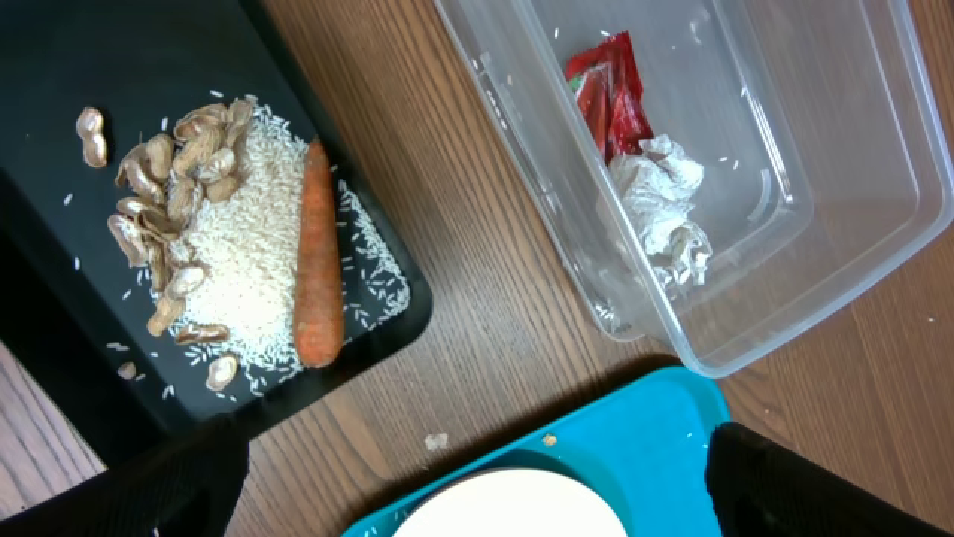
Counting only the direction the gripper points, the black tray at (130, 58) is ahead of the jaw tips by 206 millimetres.
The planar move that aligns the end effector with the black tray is 185 millimetres left and 61 millimetres up.
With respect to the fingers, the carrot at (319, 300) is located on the left.
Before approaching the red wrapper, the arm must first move 73 millimetres right and 53 millimetres up.
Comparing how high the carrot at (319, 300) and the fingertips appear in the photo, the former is higher.
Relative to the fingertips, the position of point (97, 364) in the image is higher.
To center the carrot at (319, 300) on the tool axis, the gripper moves 87 millimetres left and 59 millimetres down.
